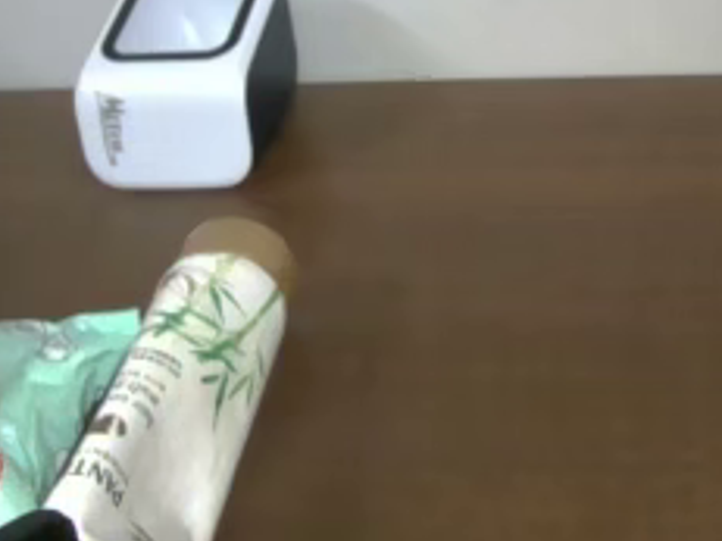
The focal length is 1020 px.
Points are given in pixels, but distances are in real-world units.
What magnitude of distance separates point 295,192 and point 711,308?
0.228 metres

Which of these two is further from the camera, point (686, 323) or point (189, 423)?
point (686, 323)

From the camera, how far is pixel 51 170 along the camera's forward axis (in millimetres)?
604

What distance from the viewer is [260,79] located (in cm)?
55.1

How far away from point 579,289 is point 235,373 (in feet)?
0.501

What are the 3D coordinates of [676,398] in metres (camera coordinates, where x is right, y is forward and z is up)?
(0.114, 0.358, -0.047)

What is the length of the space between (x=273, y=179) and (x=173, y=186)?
5.2 cm

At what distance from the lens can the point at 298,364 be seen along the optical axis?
1.361 ft

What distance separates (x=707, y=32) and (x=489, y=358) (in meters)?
0.290

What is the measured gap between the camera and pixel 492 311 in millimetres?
422

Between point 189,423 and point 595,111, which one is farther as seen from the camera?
point 595,111

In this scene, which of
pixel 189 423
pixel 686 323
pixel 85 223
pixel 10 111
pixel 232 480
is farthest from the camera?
pixel 10 111

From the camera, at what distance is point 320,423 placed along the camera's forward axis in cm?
38.4

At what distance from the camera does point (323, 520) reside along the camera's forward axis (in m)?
0.343

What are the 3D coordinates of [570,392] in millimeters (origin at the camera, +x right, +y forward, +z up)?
(77, 370, -45)

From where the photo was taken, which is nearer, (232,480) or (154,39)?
(232,480)

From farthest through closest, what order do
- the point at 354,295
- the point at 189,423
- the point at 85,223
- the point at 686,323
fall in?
1. the point at 85,223
2. the point at 354,295
3. the point at 686,323
4. the point at 189,423

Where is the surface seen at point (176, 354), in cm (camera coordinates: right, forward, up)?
(-5.5, 34.1, -2.6)

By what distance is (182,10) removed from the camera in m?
0.571

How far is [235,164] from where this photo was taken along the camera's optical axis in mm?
546

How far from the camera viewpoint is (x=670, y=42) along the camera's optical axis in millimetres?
579

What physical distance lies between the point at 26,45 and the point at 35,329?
369 mm

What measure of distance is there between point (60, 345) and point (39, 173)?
0.245 metres
